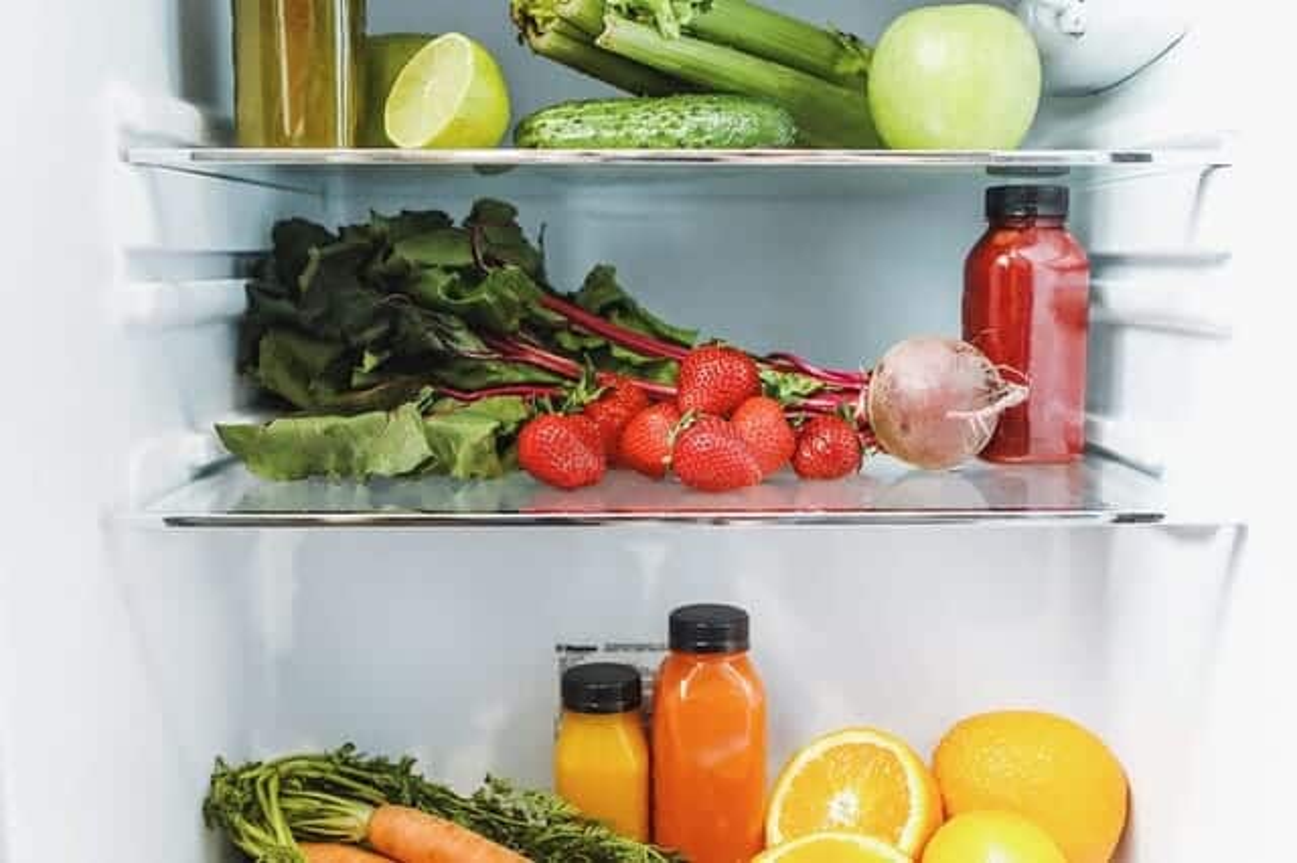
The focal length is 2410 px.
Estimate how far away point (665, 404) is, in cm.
118.6
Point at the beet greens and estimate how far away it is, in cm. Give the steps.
Pixel: (442, 347)
Edges: (242, 347), (862, 377)
Span in the image = √((862 - 242)² + (377 - 347)²) = 621 px
Real span ≈ 31.0 cm
Distance from the camera = focal length · real span / span in the image = 2410 · 31.0 / 621 = 120.3 cm
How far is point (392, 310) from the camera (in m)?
1.198
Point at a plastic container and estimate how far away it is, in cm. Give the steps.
Pixel: (1032, 321)
Edges: (1020, 187), (1044, 462)
Span in the image = √((1044 - 1020)² + (462 - 187)²) = 276 px
Real span ≈ 13.6 cm
Distance from the camera = focal length · real span / span in the image = 2410 · 13.6 / 276 = 118.8 cm
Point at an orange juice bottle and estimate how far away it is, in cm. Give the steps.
Pixel: (604, 748)
Edges: (594, 663), (617, 831)
Span in the image = √((617 - 594)² + (831 - 663)²) = 170 px
Real span ≈ 8.5 cm
Distance from the camera = focal length · real span / span in the image = 2410 · 8.5 / 170 = 120.5 cm
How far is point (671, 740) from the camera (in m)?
1.201
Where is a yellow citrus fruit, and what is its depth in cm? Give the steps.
Pixel: (856, 791)
Edges: (773, 793), (939, 793)
Span in the image = 939 - 773 = 166 px
Real span ≈ 8.4 cm
Distance from the camera = focal length · real span / span in the image = 2410 · 8.4 / 166 = 122.0 cm
